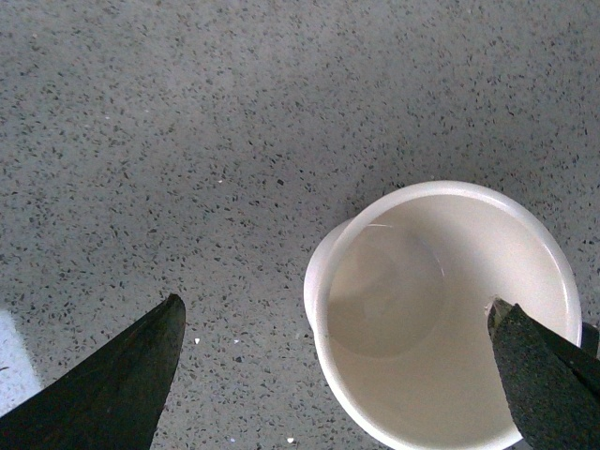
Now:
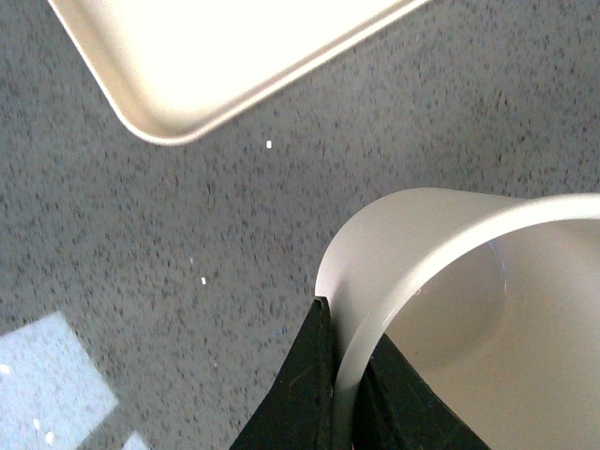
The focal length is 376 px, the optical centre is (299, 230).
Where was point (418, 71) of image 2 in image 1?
out of view
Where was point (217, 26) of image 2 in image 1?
out of view
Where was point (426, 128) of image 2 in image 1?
[401, 21]
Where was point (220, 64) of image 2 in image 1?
out of view
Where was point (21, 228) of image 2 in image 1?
out of view
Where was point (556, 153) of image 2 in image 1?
[524, 63]
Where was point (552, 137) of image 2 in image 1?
[521, 49]
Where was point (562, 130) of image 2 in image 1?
[531, 44]
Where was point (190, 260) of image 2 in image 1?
[147, 106]
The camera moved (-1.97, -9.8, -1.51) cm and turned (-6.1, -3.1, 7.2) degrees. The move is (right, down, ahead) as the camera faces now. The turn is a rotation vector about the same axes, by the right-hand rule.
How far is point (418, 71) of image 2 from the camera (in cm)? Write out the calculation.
In image 1: out of view, so can't triangulate
Depth by eye ~ 22.6 cm
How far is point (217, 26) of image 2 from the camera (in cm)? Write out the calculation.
In image 1: out of view, so can't triangulate
Depth by eye ~ 22.3 cm
